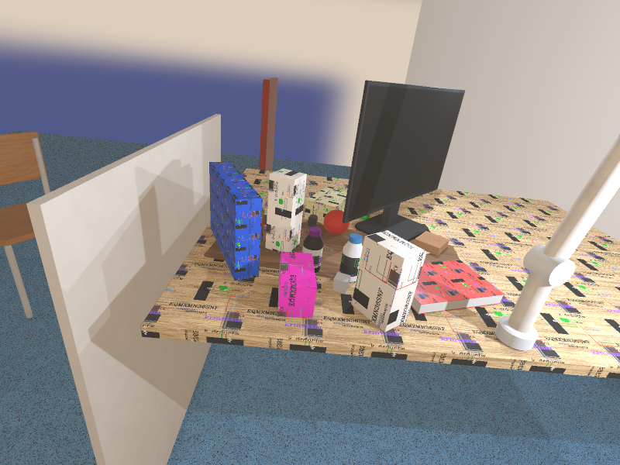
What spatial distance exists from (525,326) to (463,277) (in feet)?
0.670

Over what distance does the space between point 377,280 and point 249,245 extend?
0.284 metres

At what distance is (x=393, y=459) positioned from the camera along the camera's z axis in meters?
1.336

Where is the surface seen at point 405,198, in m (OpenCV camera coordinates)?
(0.312, -0.110, 1.112)

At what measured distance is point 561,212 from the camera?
1.488 metres

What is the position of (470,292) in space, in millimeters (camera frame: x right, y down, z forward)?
(367, 138, 782)

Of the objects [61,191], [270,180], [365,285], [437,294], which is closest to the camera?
[61,191]

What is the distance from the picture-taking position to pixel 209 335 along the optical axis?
0.625 m

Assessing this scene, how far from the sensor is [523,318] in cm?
65.0

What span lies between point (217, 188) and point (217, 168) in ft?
0.186

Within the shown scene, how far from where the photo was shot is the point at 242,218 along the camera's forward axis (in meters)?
0.711

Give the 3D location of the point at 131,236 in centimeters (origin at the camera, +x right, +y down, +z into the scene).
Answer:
(-41.6, 1.0, 79.6)

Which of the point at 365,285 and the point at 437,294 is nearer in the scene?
the point at 365,285

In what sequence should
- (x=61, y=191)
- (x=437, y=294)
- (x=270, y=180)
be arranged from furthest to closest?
(x=270, y=180) → (x=437, y=294) → (x=61, y=191)

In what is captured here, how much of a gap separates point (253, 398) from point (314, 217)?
0.939 meters

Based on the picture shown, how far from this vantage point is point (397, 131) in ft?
3.004

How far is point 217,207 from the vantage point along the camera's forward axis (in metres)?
0.867

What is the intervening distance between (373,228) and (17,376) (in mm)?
1652

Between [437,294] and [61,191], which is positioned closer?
[61,191]

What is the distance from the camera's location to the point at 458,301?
755 millimetres

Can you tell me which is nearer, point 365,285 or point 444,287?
point 365,285

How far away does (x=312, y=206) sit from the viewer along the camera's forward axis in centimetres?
109.4

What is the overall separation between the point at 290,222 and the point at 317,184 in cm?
64.5
